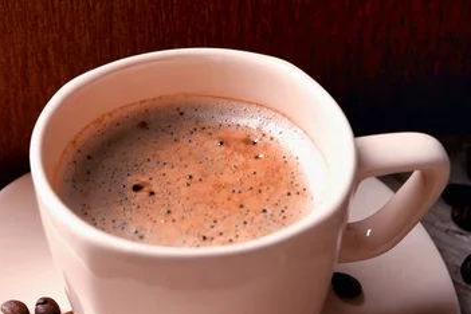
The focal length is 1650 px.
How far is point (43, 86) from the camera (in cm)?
47.7
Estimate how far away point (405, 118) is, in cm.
51.5
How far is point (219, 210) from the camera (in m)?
0.404
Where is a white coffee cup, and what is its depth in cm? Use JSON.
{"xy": [220, 286], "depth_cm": 37.7}
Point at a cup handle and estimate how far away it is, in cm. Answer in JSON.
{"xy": [404, 199], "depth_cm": 41.7}
